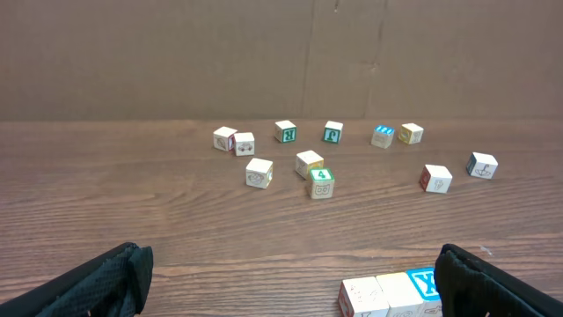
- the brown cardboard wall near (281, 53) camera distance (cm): 57
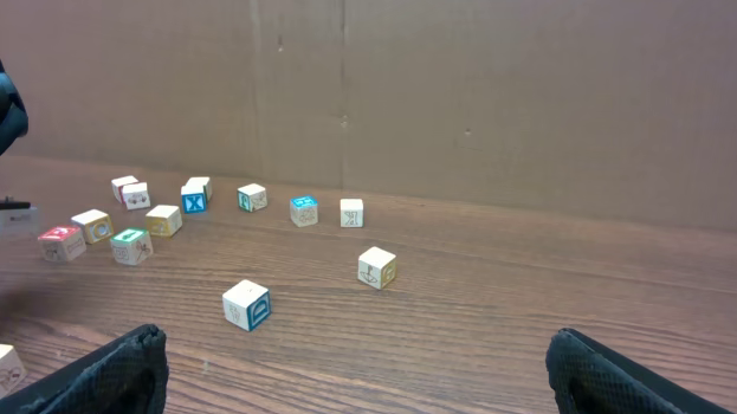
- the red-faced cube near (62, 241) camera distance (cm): 42
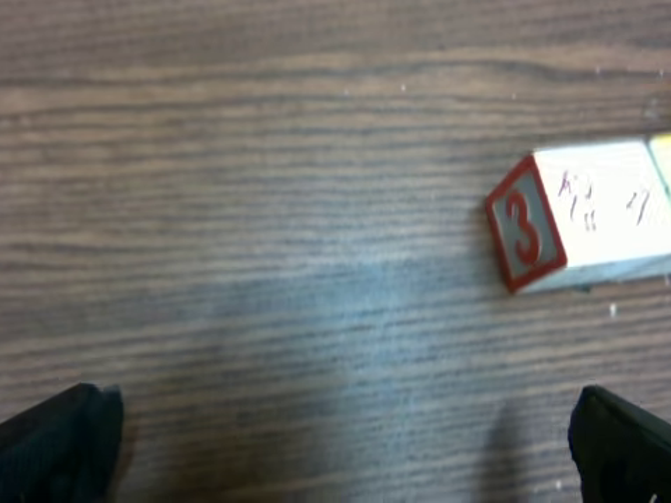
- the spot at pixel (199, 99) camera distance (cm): 14
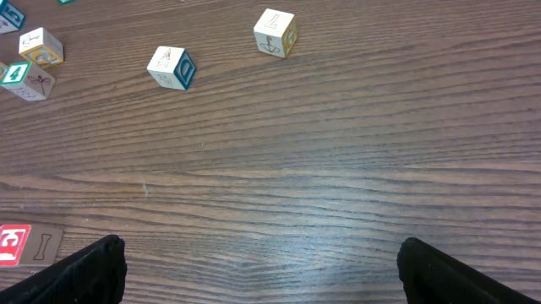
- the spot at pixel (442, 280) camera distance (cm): 7
